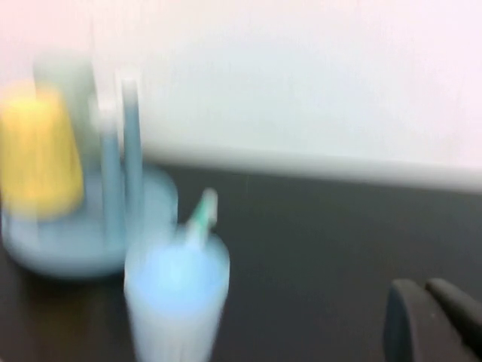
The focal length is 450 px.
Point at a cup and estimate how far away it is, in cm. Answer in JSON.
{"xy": [176, 282], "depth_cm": 37.8}
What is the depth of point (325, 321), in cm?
41.4
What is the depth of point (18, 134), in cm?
38.3
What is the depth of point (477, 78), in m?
0.601
